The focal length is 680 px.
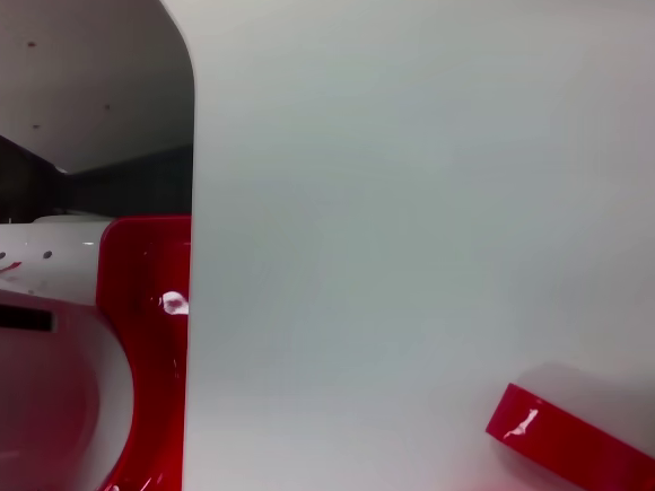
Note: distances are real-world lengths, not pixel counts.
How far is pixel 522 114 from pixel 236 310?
0.103 metres

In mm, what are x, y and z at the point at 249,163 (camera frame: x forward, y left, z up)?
(215, 25, 26)

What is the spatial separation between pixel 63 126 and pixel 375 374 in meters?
0.770

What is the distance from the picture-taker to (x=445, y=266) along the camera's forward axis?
199 mm

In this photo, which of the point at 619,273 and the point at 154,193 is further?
the point at 154,193

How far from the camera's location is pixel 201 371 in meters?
0.206

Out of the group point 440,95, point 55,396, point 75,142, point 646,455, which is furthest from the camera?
point 75,142

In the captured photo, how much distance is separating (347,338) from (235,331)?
0.034 metres

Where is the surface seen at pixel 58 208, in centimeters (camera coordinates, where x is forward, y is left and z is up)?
(103.4, 40.2, 5.6)

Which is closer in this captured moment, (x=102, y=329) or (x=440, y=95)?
(x=440, y=95)

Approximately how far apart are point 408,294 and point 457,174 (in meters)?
0.038

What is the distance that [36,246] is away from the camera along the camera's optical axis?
30.77 inches

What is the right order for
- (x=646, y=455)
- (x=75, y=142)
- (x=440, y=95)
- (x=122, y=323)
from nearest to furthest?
(x=646, y=455) → (x=440, y=95) → (x=122, y=323) → (x=75, y=142)

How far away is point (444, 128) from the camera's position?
8.10 inches

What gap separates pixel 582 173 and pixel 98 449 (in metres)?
0.563

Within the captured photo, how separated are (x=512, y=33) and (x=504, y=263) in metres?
0.070

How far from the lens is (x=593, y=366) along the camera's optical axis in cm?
18.7

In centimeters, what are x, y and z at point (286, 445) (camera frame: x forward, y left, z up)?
(19.8, 1.2, -5.8)

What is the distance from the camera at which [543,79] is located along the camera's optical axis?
20.3cm

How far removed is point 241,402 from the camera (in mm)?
203

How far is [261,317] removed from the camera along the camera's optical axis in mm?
206

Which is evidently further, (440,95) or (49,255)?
(49,255)

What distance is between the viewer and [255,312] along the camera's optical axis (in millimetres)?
206
